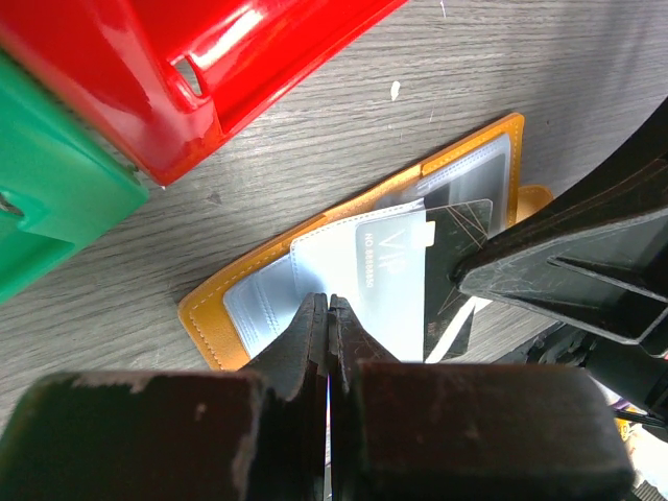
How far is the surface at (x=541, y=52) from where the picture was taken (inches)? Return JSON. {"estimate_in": 6.7}
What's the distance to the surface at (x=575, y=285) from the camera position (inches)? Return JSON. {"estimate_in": 6.6}
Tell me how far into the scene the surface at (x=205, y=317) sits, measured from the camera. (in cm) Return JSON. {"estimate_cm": 13.0}
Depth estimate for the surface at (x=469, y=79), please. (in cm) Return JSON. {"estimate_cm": 15.4}
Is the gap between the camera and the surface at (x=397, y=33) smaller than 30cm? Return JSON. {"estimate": true}
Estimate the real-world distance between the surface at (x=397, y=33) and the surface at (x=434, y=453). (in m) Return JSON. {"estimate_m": 0.129}
